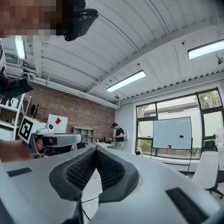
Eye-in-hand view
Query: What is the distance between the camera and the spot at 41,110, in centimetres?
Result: About 168.1cm.
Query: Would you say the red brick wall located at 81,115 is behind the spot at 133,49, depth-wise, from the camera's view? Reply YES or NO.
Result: YES.
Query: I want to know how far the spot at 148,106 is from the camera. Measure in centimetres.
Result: About 326.0cm.
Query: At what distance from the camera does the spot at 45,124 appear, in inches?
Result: About 6.9in.
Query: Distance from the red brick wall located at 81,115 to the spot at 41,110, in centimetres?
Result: About 149.3cm.
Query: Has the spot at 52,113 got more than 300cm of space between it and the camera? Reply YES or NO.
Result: NO.
